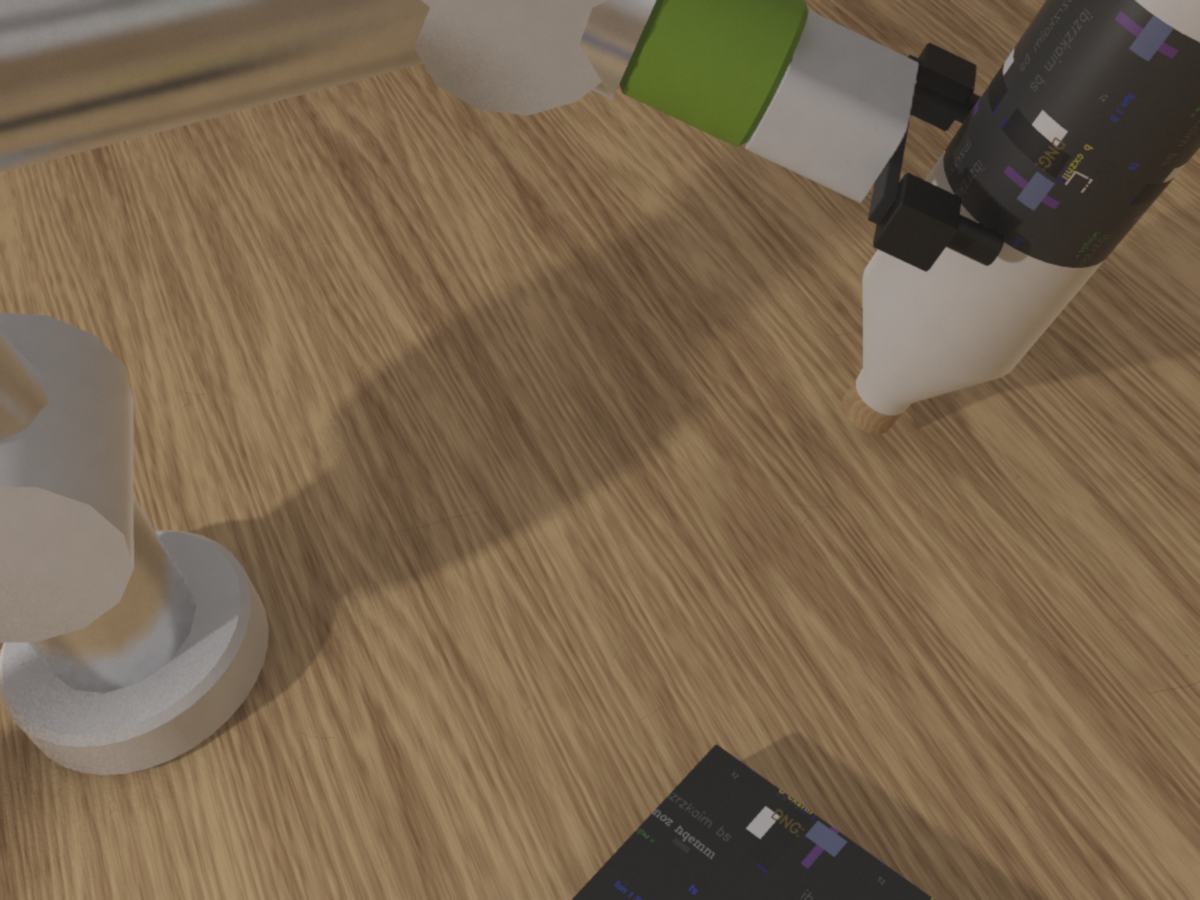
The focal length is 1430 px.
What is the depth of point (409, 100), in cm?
107.4
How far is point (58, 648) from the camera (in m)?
0.677
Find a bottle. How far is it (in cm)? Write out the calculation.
Pixel: (1039, 187)
Edge pixels: (942, 155), (1101, 263)
Span in pixels = √((1101 − 942)² + (263 − 155)²) = 192 px
Real span ≈ 8.4 cm
Depth = focal length × real span / span in pixels = 1430 × 8.4 / 192 = 62.6 cm
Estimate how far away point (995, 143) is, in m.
0.610
